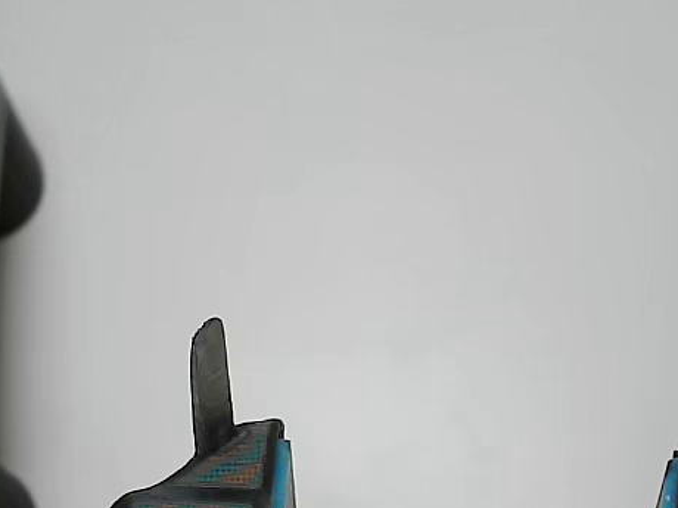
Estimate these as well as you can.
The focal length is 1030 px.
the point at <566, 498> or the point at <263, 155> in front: point at <566, 498>
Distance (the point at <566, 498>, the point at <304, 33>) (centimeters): 18.0
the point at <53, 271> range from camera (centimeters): 31.1
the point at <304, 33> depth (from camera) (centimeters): 34.8
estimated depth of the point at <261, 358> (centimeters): 29.5
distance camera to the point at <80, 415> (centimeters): 29.0
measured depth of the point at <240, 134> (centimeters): 32.9
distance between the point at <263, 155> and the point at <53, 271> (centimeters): 7.7
